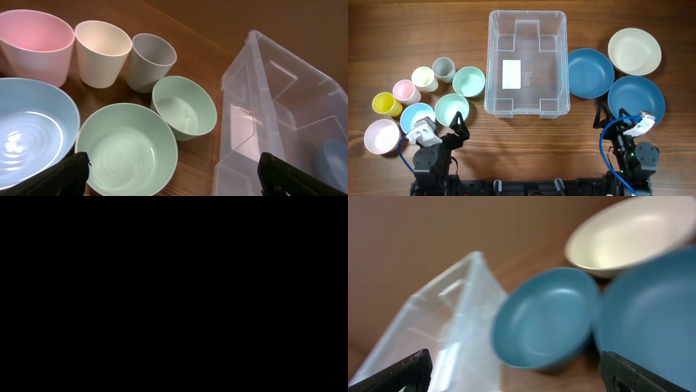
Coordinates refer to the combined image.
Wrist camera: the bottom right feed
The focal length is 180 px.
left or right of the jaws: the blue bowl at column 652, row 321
Right
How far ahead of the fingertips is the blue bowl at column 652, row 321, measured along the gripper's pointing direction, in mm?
122 millimeters
